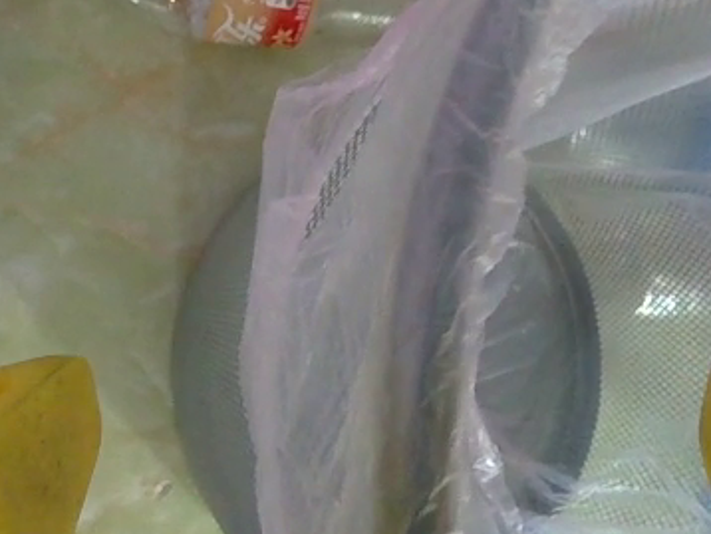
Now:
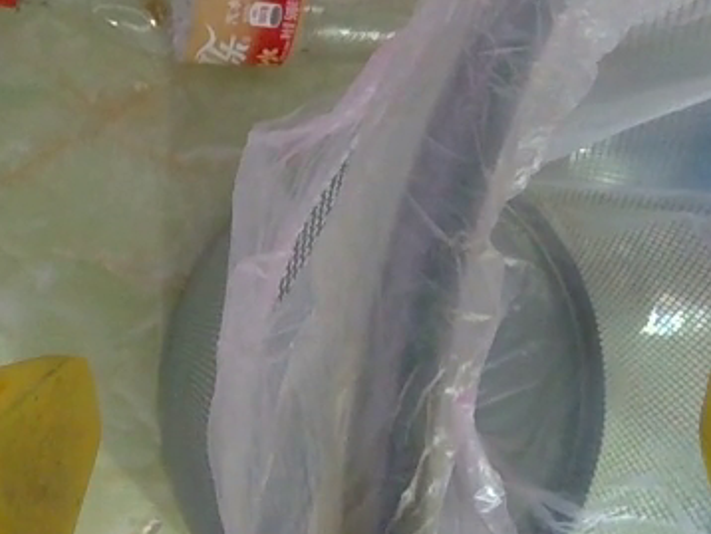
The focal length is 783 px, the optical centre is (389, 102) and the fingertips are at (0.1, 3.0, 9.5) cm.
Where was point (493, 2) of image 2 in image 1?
out of view
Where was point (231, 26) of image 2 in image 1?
[248, 7]
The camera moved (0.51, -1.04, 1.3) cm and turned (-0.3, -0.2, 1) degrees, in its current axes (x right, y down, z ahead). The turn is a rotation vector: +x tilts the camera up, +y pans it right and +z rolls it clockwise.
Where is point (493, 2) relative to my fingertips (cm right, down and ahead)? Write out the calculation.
Same point in image 1: out of view, so can't triangulate
Depth ~ 9.1 cm
Right of the camera = (x - centre x) * depth / focal length = (493 - 389) * 9.1 / 783 = 1.2 cm
Down from the camera = (y - centre y) * depth / focal length = (2 - 102) * 9.1 / 783 = -1.2 cm
Offset = (right, down, depth) - fingertips = (1.2, -1.2, 9.1) - (0.1, 3.0, 9.5) = (1.1, -4.2, -0.4) cm
If I closed now, would that point be between the fingertips? no
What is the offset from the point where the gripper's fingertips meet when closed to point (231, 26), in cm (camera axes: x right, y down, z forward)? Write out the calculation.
Same point in image 1: (248, 7)
Lens distortion: small
Without the rotation = (248, 7) rotated by (0.3, 0.2, -1) degrees = (249, 5)
Disparity in y = 5 - 26 = -21 px
Pixels from centre = 5 - 102 = -97 px
Depth = (focal length * move down - pixels from centre * move ahead) / disparity = (783 * (-1.04) - (-97) * 1.3) / (-21) = (-814.32 - (-126.1)) / (-21) = -688.22 / (-21) = 32.8 cm
Right of the camera = (x - centre x) * depth / focal length = (231 - 389) * 32.8 / 783 = -6.6 cm
Down from the camera = (y - centre y) * depth / focal length = (26 - 102) * 32.8 / 783 = -3.2 cm
Offset = (right, down, depth) - fingertips = (-6.6, -3.2, 32.8) - (0.1, 3.0, 9.5) = (-6.7, -6.2, 23.3) cm
If I closed now, would that point be between the fingertips? no
